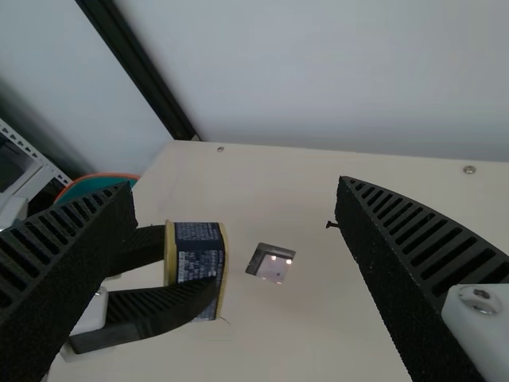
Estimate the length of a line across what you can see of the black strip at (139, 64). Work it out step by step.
Actual size ≈ 5.6 cm
Edges: (127, 73), (149, 58)
Size in the image = √((149 − 127)² + (73 − 58)²) = 27 px
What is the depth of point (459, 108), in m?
0.431
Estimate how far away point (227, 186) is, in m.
0.587
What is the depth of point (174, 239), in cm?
24.9
